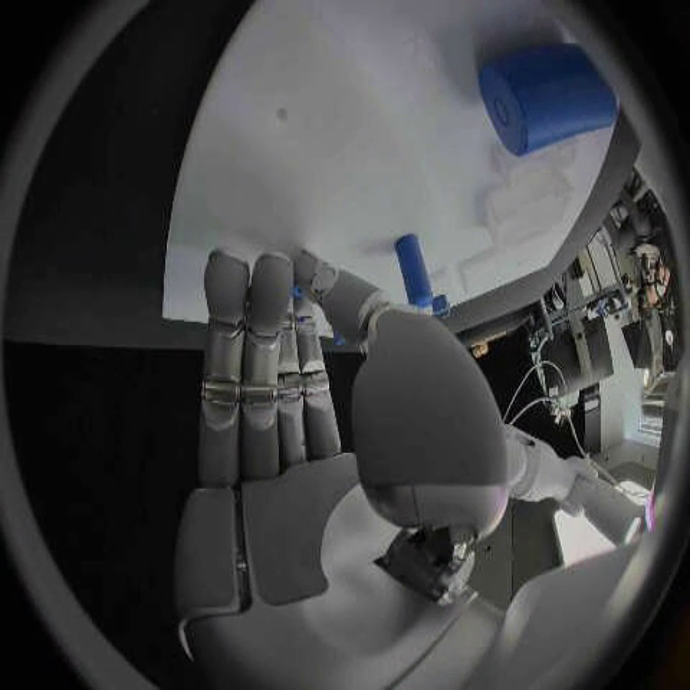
what depth is the peg at pixel (x=414, y=269) at
[centimetres] -> 11.1
what depth is the surface at (x=449, y=199) at
[centimetres] -> 10.0
what depth is the surface at (x=217, y=204) at
[centimetres] -> 7.1
